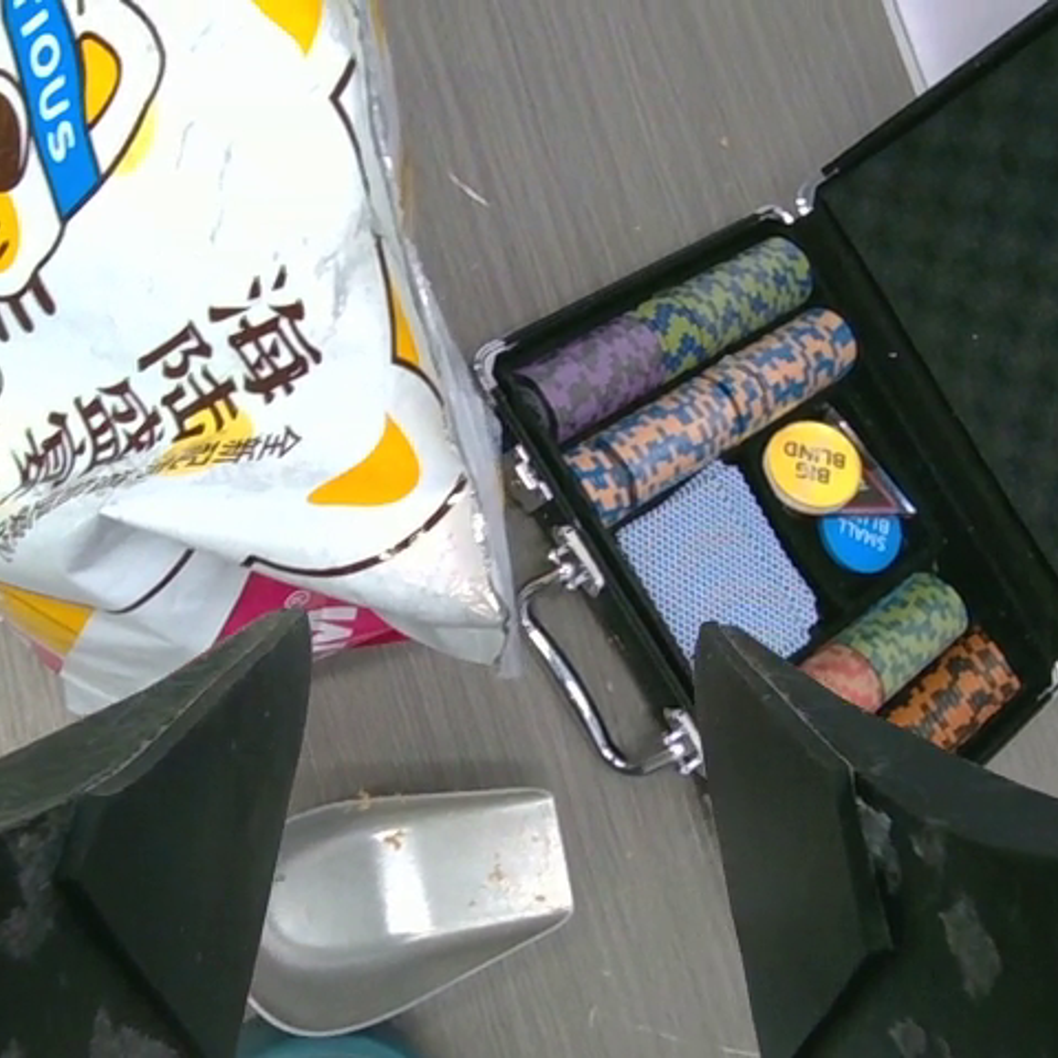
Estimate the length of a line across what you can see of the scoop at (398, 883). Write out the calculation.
True size ≈ 7.9 cm
Edge pixels: (383, 799), (420, 1001)
Apparent size = √((420 - 383)² + (1001 - 799)²) = 205 px
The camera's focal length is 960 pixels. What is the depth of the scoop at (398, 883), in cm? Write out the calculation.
Distance = focal length · true size / apparent size = 960 · 7.9 / 205 = 37.0 cm
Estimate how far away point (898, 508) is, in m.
0.499
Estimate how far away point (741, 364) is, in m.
0.463
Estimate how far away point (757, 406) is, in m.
0.458
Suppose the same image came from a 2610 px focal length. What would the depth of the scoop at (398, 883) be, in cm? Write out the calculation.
Distance = focal length · true size / apparent size = 2610 · 7.9 / 205 = 100.6 cm
